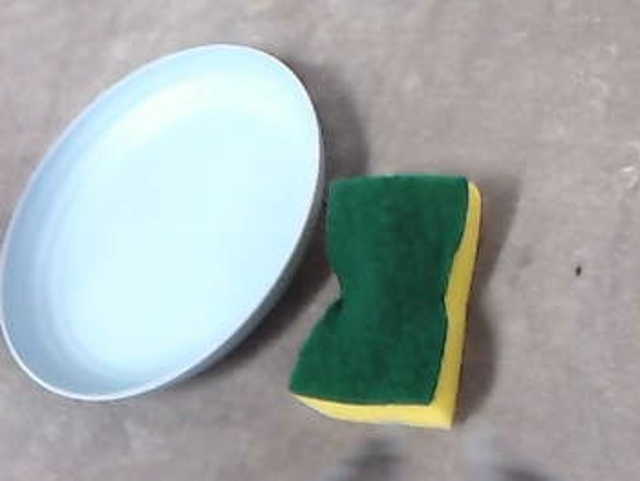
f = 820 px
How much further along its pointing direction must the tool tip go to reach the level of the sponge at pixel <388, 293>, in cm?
14.0 cm
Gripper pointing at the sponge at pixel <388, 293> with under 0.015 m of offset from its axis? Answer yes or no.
no
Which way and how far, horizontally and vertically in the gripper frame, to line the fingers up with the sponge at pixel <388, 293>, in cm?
1.6 cm to the left / 2.8 cm down
